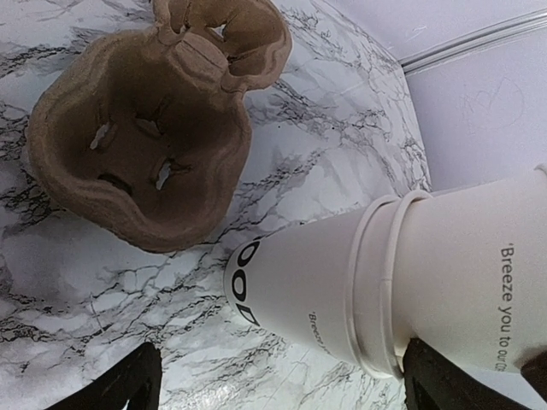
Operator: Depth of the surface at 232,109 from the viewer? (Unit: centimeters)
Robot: 15.9
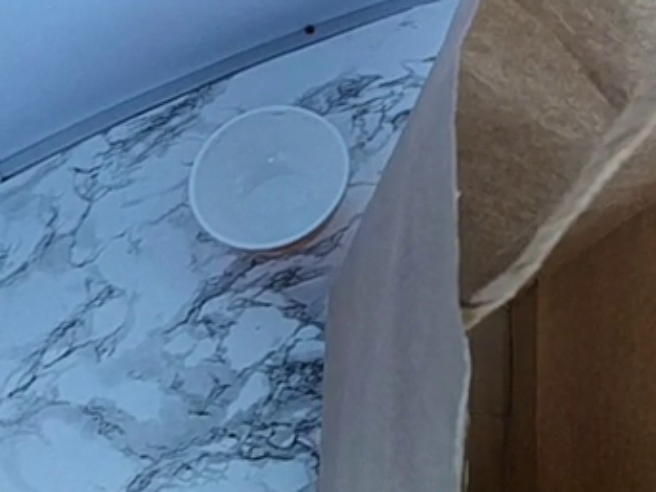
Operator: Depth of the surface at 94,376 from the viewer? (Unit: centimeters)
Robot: 47.5
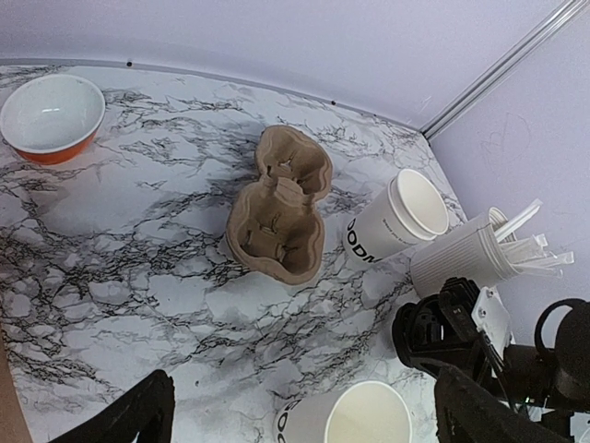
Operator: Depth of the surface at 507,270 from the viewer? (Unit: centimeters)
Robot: 34.7
